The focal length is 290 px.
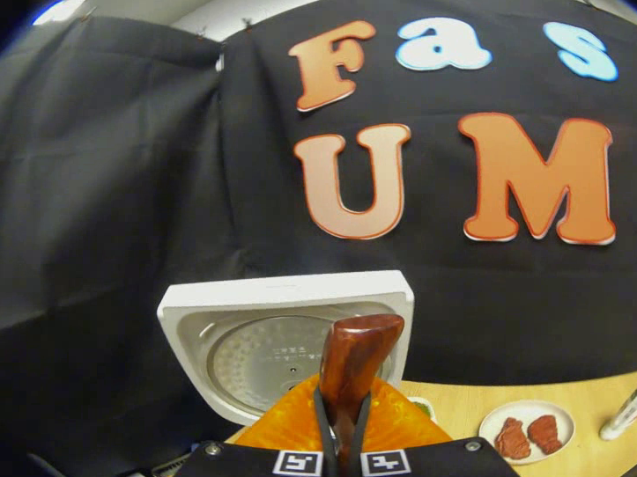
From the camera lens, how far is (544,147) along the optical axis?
425 millimetres

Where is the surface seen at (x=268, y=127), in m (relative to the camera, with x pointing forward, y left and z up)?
(0.799, 0.159, 0.388)

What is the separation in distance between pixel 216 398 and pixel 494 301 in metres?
0.591

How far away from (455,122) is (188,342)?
655mm

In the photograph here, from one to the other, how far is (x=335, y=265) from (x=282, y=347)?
50.3cm

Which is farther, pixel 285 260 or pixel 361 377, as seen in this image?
pixel 285 260

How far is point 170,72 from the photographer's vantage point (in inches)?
27.25

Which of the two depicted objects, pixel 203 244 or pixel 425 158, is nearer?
pixel 425 158

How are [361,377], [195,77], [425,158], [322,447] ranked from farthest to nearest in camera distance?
[195,77] > [425,158] > [361,377] > [322,447]

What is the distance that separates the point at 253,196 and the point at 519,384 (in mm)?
996

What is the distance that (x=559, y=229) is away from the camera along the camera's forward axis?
0.437 m

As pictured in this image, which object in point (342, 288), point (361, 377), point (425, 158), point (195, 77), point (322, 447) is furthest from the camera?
point (195, 77)

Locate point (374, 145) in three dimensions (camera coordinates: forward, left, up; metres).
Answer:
(0.631, -0.131, 0.253)

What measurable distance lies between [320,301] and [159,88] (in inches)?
35.93

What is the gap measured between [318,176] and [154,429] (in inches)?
37.60

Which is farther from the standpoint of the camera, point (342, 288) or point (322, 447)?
point (342, 288)

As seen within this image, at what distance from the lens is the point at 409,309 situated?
22.5 centimetres

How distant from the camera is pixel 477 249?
0.548 m

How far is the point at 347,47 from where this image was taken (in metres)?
0.612

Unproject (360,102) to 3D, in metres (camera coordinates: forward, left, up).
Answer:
(0.630, -0.100, 0.391)

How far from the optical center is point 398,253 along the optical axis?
65.0cm

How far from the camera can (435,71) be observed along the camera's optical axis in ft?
1.690

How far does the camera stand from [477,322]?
1.843ft
